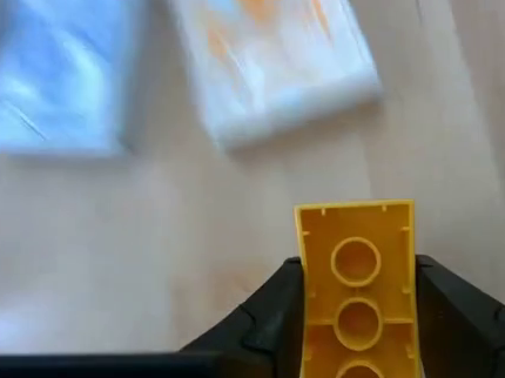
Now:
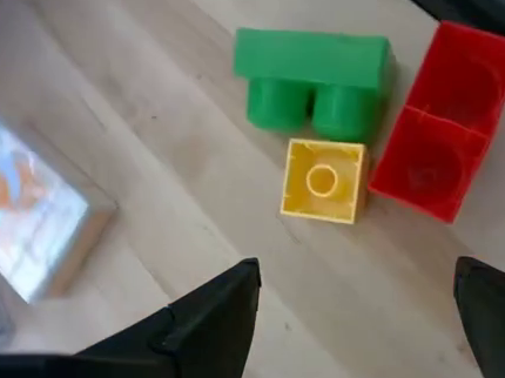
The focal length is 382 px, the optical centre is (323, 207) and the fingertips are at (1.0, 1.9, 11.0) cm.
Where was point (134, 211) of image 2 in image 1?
[397, 118]
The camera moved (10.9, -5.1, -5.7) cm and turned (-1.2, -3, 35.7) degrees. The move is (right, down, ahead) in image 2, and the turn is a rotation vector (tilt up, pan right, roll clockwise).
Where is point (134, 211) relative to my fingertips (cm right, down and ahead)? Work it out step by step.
Match in image 1: (397, 118)
Lens distortion: small
Without the rotation = (397, 118) rotated by (1.2, 3, -35.7) degrees = (348, 76)
Disparity in x = 348 - 134 = 214 px
Pixels from centre = 348 - 323 = 25 px
Depth = (focal length × move right - pixels from centre × move ahead) / disparity = (382 × 10.9 - 25 × (-5.7)) / 214 = (4163.8 - (-142.5)) / 214 = 4306.3 / 214 = 20.1 cm
Right of the camera = (x - centre x) × depth / focal length = (134 - 323) × 20.1 / 382 = -9.9 cm
Down from the camera = (y - centre y) × depth / focal length = (211 - 207) × 20.1 / 382 = 0.2 cm
Offset = (right, down, depth) - fingertips = (-9.9, 0.2, 20.1) - (1.0, 1.9, 11.0) = (-10.9, -1.7, 9.1) cm
Between the fingers? no
